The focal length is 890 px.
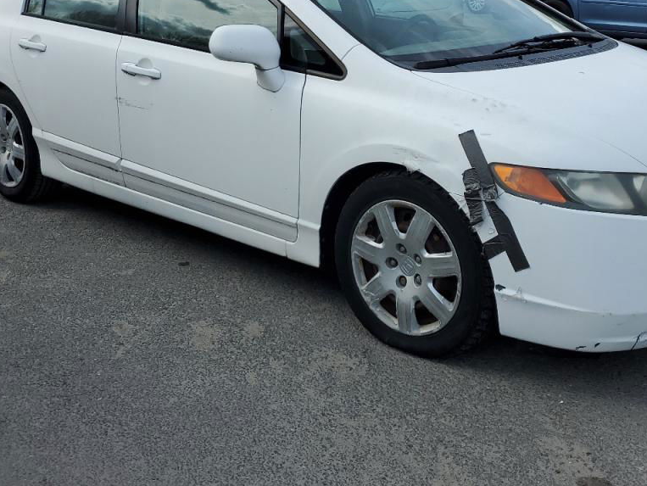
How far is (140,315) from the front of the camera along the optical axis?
13.0ft

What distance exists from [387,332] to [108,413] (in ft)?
3.57

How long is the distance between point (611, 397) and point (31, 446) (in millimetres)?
1985

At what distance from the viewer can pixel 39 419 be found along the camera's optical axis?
3.14 metres

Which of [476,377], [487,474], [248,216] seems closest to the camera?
[487,474]

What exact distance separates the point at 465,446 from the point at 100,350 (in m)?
1.54

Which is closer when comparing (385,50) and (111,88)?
(385,50)

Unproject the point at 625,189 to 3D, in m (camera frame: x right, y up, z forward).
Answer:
(1.00, 0.18, 2.92)

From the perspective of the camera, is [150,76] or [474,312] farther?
[150,76]

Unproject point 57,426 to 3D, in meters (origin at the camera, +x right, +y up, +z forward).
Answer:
(-0.89, -0.61, 3.10)

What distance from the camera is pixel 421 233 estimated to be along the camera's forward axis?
3269mm

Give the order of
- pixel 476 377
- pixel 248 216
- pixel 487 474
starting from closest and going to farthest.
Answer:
pixel 487 474 → pixel 476 377 → pixel 248 216

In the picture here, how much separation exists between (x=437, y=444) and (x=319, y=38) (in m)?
1.66

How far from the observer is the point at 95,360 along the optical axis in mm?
3558

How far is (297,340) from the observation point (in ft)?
12.1

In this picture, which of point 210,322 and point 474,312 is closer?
point 474,312

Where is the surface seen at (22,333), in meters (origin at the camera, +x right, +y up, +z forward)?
(-1.25, -0.37, 3.80)

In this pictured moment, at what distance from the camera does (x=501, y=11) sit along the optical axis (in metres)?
4.20

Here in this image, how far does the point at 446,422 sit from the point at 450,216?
2.31 feet

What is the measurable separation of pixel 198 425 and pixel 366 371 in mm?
683

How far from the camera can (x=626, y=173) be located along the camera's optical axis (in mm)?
2922

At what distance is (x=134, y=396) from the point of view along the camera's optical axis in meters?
3.28

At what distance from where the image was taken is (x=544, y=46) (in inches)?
152
